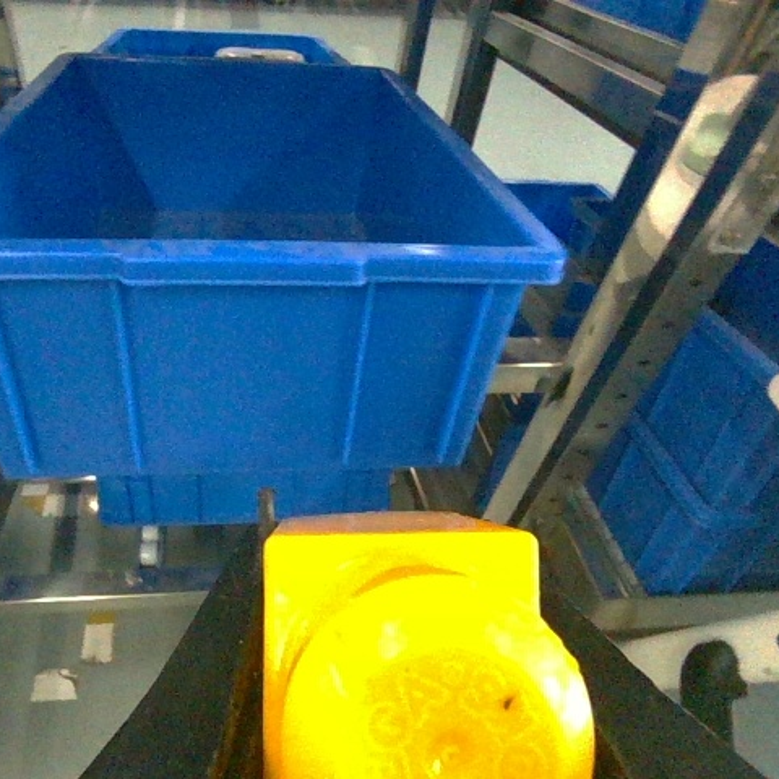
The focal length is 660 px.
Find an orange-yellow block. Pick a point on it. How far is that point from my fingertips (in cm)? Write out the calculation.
Where the fingertips would meet: pixel (367, 550), depth ≈ 10.0 cm
Orange-yellow block: pixel (414, 661), depth ≈ 6.0 cm
Forward = object depth − fingertip depth = 6.0 − 10.0 = -4.0 cm
Right of the fingertips ≈ 0.1 cm
Down from the fingertips ≈ 0.1 cm
Total distance = √(forward² + right² + down²) = √((-4.0)² + 0.1² + 0.1²) = 4.0 cm
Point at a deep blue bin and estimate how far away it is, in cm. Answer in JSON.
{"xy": [154, 309], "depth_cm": 34.2}
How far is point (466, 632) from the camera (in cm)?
6.1
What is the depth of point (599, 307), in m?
0.567
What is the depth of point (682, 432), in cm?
73.7
